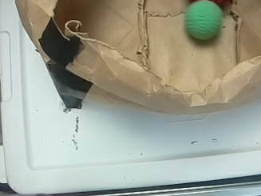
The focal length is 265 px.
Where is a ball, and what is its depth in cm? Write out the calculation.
Pixel: (202, 20)
Edges: (203, 0), (203, 40)
Span in the image = 40 − 0 = 40 px
Physical span ≈ 4.0 cm
Distance = focal length × physical span / span in the image = 265 × 4.0 / 40 = 26.5 cm
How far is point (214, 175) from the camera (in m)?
0.276
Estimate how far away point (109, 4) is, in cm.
29.4
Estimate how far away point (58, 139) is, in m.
0.284
